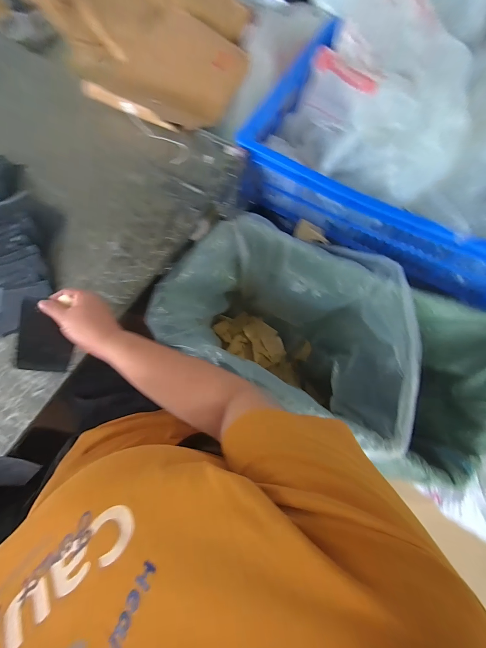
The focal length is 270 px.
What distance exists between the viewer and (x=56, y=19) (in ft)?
2.134

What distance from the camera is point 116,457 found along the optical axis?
0.811ft

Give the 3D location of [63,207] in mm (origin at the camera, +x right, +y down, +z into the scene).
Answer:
(-351, -228, 530)

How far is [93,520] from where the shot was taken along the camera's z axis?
0.195m

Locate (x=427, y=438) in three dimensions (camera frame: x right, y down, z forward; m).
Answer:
(0.349, 0.217, 0.513)

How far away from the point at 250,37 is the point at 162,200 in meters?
0.513

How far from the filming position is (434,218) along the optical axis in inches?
19.02

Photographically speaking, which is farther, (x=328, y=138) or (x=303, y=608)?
(x=328, y=138)

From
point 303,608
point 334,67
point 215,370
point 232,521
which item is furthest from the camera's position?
point 334,67

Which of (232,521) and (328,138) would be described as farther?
(328,138)

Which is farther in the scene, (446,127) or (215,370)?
(446,127)

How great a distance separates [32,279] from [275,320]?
0.683 metres

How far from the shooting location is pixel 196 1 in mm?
691

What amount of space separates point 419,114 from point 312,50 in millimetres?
326

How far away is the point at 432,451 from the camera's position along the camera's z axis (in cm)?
49.5

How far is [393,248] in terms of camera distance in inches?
24.01

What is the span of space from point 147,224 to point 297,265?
33.3 centimetres

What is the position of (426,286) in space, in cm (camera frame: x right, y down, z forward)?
(40.4, -8.3, 59.7)

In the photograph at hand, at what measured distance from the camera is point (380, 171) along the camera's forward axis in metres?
0.509

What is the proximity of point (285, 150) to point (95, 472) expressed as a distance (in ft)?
2.501

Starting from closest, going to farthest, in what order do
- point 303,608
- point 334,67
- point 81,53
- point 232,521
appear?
point 303,608
point 232,521
point 334,67
point 81,53

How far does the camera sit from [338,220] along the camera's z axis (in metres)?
0.613

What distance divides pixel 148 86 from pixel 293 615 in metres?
0.920
